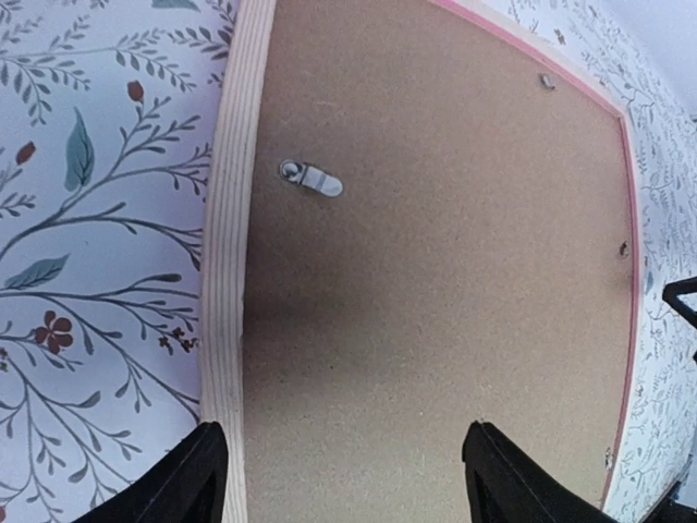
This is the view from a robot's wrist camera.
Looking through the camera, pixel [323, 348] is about 0.141 meters away.
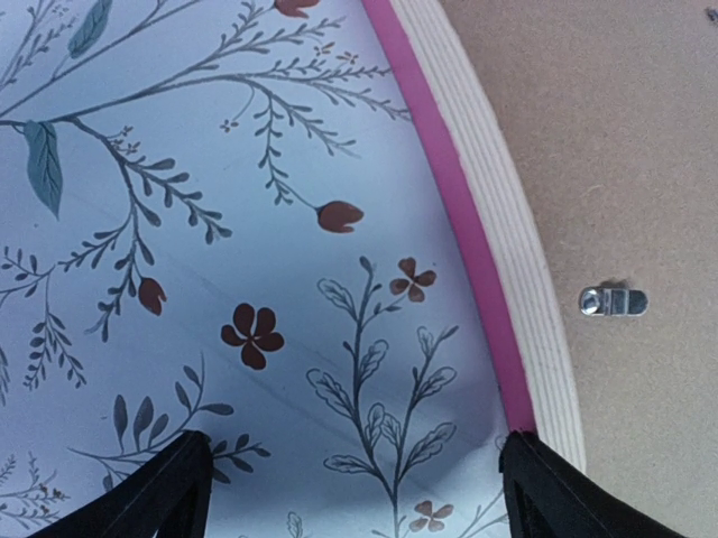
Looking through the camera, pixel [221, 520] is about 0.095 meters away.
